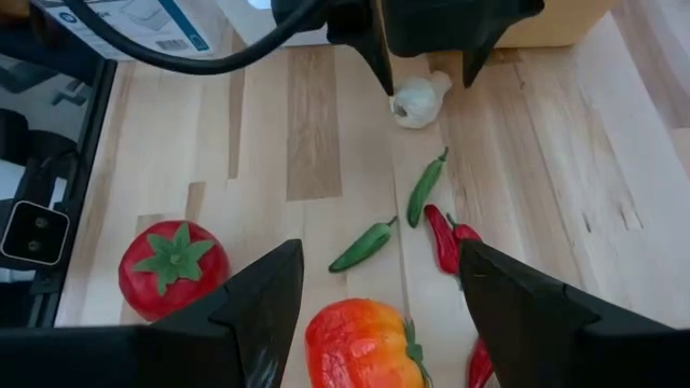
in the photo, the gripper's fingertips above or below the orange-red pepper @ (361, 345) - above
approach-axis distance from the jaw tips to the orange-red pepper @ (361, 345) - 4.5 cm
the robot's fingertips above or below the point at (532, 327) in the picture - above
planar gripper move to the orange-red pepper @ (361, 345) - left: 0.6 cm and down: 7.9 cm
